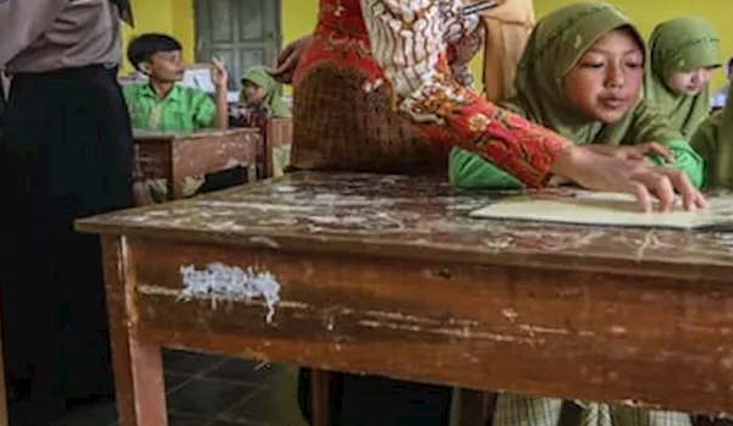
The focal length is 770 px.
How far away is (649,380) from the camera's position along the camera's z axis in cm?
74

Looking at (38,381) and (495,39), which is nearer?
(495,39)

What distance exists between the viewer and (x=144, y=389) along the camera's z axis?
101cm

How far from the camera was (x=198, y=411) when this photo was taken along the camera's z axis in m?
2.19

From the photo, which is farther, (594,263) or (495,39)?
(495,39)

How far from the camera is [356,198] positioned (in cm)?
107

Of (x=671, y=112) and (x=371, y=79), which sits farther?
(x=671, y=112)

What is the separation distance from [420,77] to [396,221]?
266 millimetres

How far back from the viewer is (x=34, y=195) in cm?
209

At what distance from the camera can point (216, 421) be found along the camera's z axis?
6.98 feet

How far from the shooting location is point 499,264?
75 cm

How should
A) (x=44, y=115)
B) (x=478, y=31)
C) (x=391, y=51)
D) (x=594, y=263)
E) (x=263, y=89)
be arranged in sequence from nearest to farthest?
1. (x=594, y=263)
2. (x=391, y=51)
3. (x=478, y=31)
4. (x=44, y=115)
5. (x=263, y=89)

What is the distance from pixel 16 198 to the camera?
6.89ft

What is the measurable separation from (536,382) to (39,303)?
1715 mm

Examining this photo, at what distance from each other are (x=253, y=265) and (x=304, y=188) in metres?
0.31

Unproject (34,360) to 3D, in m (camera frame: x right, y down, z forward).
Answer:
(-0.89, 0.39, 2.18)

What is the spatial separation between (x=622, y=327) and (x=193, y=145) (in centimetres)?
284

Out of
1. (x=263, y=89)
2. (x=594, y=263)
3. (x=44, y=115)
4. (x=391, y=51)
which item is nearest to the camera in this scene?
(x=594, y=263)

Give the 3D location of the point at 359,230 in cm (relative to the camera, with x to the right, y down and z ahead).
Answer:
(-1, 2, 84)

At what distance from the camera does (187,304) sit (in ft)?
3.03

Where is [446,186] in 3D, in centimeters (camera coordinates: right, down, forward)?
(12, -4, 117)

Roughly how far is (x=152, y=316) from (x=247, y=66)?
20.9 feet

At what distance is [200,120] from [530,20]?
351cm
